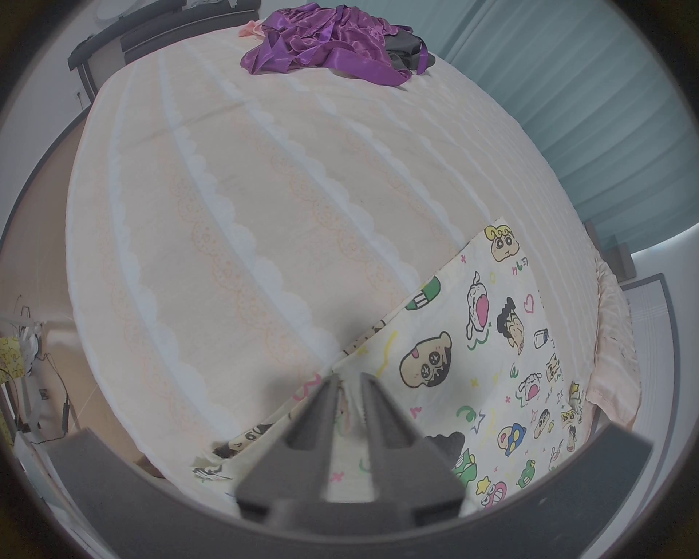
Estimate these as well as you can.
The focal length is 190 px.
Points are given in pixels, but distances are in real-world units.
Calculate the distance from the point at (197, 245) to the point at (217, 411). Say it as you would aloud.

ten centimetres

What depth would a depth sensor at the camera report for the point at (443, 381)? Say it as you would aloud.

twelve centimetres

So which is further, the point at (234, 218) or the point at (508, 217)?

the point at (508, 217)

Which object has the greater depth, the point at (217, 411) or the point at (197, 245)?

the point at (197, 245)

What's the distance to the point at (414, 334) from the camera position? Say it as you would aloud.

twelve centimetres

